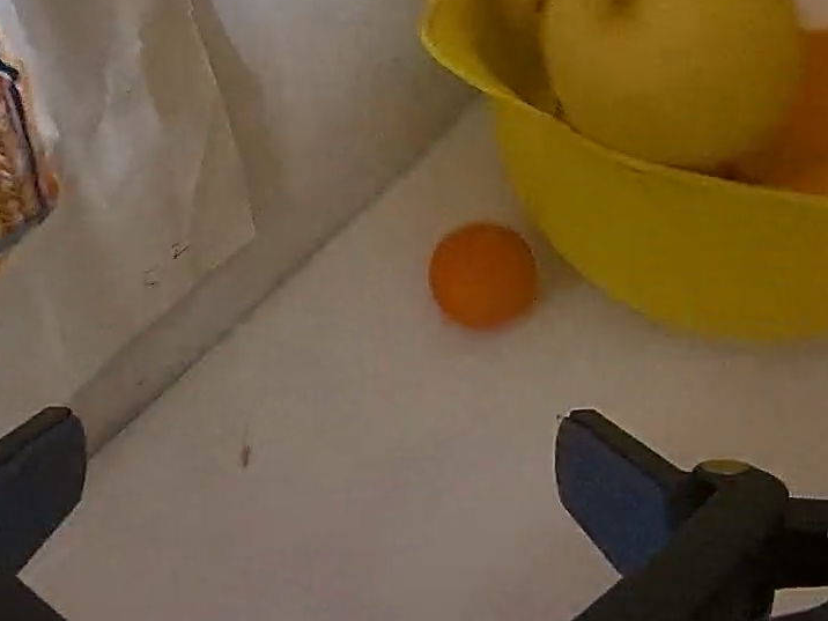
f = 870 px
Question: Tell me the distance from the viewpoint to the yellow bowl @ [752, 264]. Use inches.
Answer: 7.6

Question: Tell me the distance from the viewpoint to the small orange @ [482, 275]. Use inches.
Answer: 10.8

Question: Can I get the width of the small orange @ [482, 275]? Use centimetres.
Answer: 3.6

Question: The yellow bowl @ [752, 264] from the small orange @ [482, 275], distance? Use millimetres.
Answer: 98

